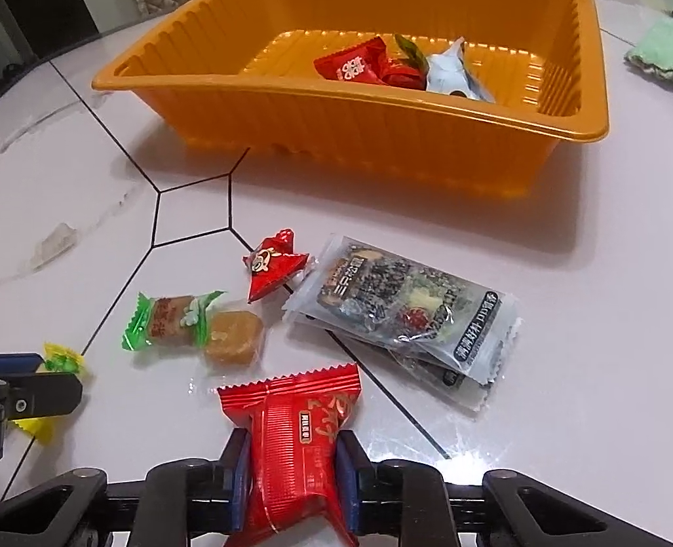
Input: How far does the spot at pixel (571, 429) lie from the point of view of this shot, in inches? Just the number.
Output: 6.6
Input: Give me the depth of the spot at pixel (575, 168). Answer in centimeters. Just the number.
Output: 24.9
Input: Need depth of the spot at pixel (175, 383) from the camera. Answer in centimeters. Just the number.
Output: 20.2
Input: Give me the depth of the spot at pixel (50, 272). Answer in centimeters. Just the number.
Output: 25.8
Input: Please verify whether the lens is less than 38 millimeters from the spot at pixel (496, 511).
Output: no
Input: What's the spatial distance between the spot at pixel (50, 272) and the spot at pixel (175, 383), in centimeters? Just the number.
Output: 12.5
